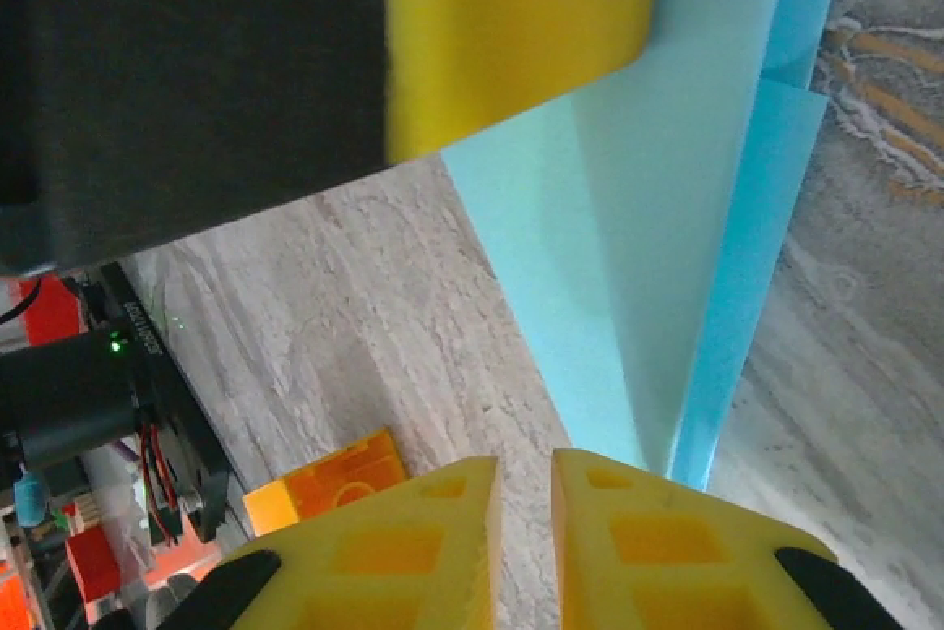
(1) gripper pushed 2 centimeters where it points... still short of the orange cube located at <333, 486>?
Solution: Yes.
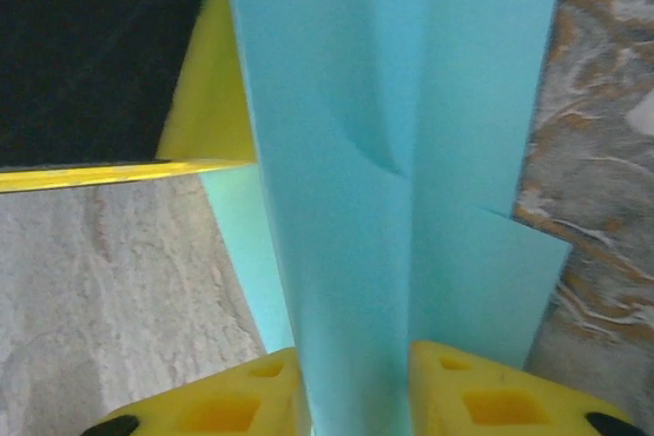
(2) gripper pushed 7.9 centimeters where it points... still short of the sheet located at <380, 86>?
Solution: No.
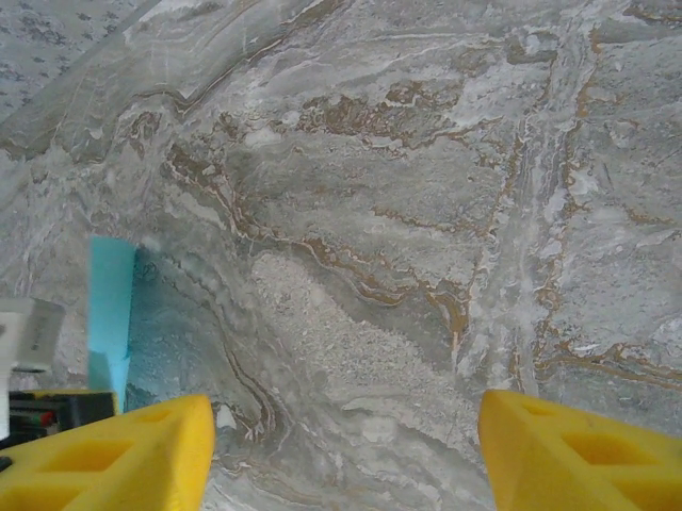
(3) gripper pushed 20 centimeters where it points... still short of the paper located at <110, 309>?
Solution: Yes.
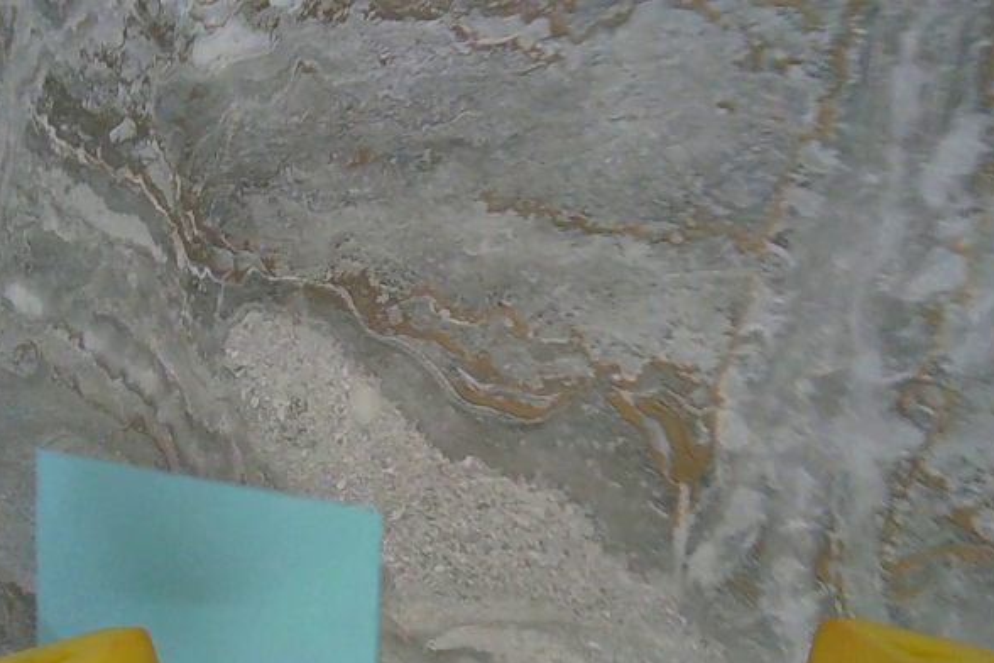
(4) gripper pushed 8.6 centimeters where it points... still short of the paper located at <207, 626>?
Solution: Yes.
